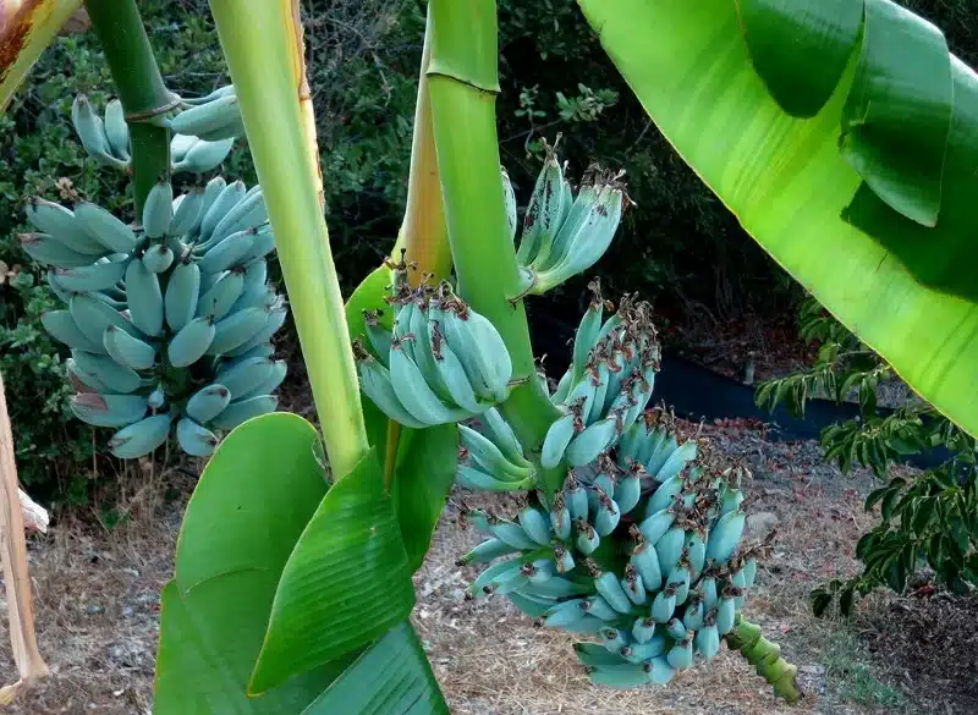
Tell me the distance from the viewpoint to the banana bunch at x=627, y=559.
Around 84.5 inches

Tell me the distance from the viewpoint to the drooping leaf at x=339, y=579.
Around 75.7 inches

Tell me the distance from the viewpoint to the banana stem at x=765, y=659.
Around 86.3 inches

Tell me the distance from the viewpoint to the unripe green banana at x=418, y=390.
Around 77.5 inches

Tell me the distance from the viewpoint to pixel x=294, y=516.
Around 81.7 inches

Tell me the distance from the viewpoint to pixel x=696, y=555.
Around 83.3 inches

